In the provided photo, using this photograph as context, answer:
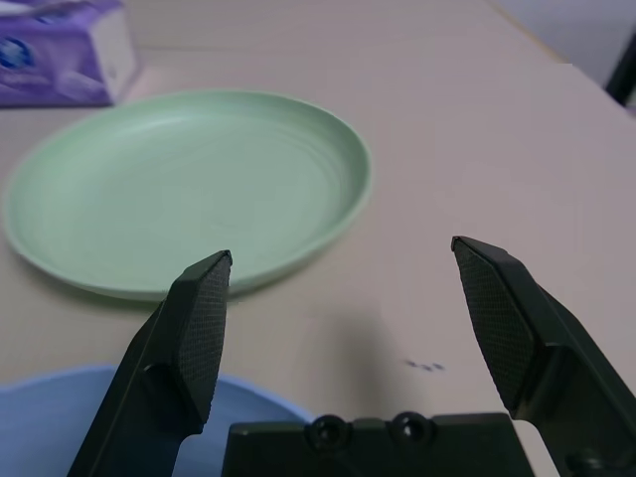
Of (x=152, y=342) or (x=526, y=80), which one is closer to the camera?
(x=152, y=342)

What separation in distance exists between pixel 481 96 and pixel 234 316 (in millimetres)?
350

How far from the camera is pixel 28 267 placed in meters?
0.18

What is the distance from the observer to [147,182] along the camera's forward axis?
0.24 meters

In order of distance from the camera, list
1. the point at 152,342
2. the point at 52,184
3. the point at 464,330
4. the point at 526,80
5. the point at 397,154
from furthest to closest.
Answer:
the point at 526,80, the point at 397,154, the point at 52,184, the point at 464,330, the point at 152,342

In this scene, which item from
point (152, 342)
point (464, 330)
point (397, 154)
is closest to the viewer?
point (152, 342)

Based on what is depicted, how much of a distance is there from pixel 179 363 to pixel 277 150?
0.21 meters

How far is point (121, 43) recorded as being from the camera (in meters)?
0.34

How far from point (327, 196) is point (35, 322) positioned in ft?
0.52

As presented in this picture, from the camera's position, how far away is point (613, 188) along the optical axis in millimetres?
285

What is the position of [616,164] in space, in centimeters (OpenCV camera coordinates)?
(24.0, -5.8, 30.7)

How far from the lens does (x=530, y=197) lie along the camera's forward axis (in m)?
0.27

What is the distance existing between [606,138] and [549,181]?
113mm

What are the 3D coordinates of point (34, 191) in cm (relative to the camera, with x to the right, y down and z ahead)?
(-15.6, -2.6, 21.6)

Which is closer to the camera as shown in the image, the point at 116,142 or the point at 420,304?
the point at 420,304

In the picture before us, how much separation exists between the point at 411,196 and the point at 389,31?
1.278 feet

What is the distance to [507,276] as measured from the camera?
9.5 centimetres

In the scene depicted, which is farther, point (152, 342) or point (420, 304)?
point (420, 304)

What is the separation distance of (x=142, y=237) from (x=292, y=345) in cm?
10.6

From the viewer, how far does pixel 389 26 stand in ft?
1.83

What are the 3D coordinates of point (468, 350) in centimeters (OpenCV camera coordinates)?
(6.9, 5.0, 17.3)

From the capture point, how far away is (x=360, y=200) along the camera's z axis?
21.2 cm

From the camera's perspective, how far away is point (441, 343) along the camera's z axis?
0.573 feet
